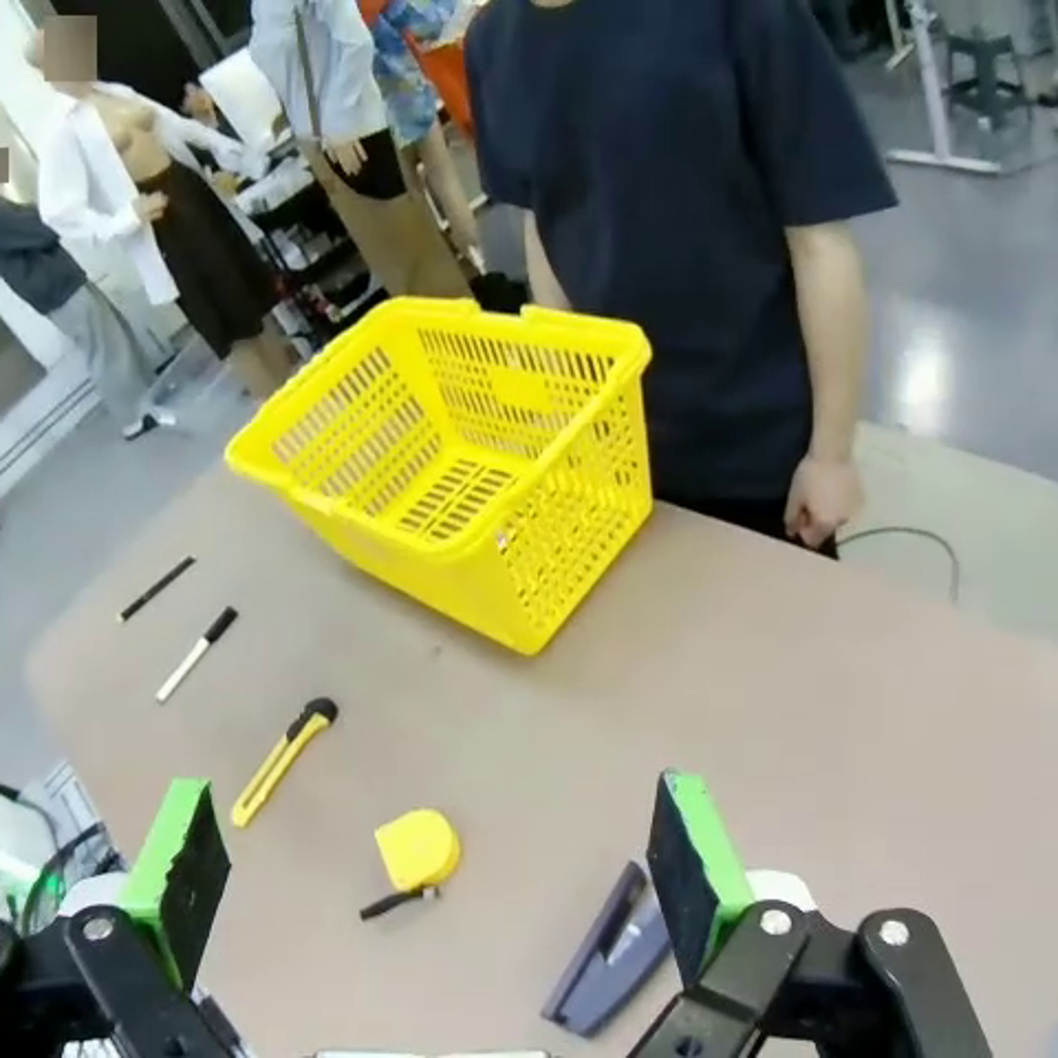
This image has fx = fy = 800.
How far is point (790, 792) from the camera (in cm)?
50.0
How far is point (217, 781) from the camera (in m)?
0.739
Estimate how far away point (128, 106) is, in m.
2.092
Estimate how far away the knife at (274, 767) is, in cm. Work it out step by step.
Physical size: about 14.5 cm
Edge pixels: (233, 819), (331, 699)
Apparent size = sqrt((331 - 233)^2 + (819 - 699)^2) = 155 px
Depth = focal length * physical size / apparent size = 800 * 14.5 / 155 = 74.8 cm
